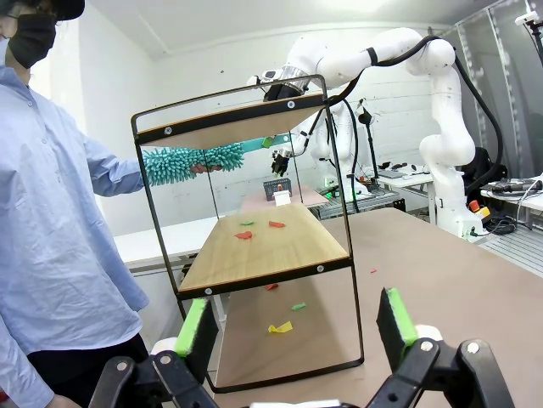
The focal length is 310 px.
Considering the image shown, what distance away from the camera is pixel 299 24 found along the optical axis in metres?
3.408

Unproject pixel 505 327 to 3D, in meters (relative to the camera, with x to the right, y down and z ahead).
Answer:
(0.340, 0.174, 0.332)

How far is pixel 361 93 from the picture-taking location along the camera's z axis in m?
3.585

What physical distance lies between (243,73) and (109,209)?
95.24 inches

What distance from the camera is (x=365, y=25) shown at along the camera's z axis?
3.514m

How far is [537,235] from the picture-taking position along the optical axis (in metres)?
0.836

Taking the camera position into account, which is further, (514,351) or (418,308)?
(418,308)

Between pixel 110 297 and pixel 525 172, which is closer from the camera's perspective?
pixel 110 297

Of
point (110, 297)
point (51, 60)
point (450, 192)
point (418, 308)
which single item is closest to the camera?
point (418, 308)

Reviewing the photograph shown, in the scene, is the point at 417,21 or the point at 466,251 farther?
the point at 417,21

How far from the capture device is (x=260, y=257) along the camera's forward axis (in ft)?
1.271

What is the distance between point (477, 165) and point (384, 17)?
2.484m

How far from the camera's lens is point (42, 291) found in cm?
38.4

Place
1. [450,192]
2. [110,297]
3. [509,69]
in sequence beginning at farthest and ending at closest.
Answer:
[509,69], [450,192], [110,297]

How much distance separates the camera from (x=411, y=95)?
11.934 feet

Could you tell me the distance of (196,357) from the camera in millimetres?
106

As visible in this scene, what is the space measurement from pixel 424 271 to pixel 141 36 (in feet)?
11.223

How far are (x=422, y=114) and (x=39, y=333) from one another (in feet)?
14.330

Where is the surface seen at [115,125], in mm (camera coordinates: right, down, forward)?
(-1250, -664, 2188)

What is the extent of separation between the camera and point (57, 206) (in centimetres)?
43.7

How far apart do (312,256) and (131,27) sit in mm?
3220

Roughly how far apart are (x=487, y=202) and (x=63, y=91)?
244.8 cm

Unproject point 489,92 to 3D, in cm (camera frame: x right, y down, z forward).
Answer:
(277.0, -147.6, 302.0)
